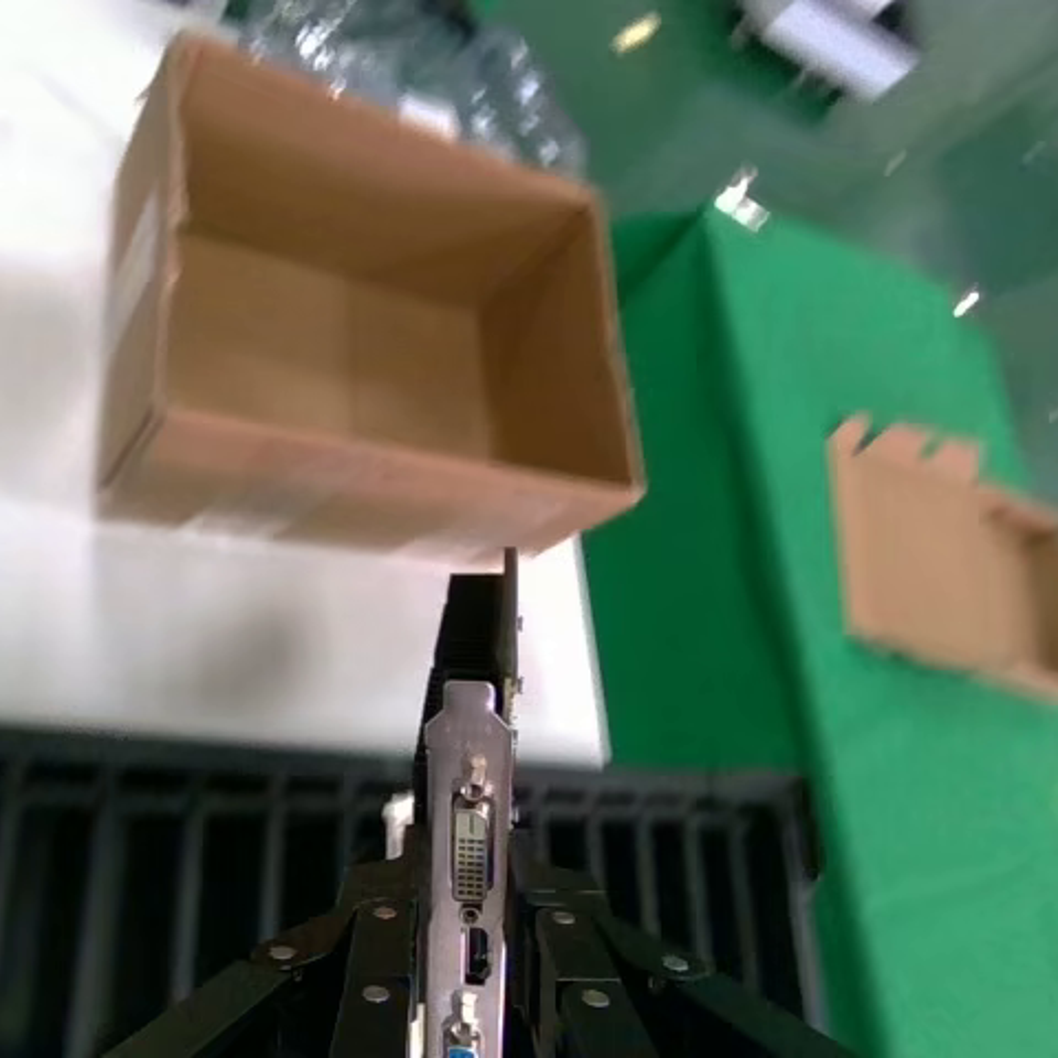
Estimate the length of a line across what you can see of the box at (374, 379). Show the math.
Physical size ≈ 27.6 cm
Opposite edges: (356, 544), (403, 124)
Apparent size = √((403 - 356)² + (544 - 124)²) = 423 px
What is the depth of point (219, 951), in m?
0.39
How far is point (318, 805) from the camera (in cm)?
42.3
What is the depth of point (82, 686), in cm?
50.4
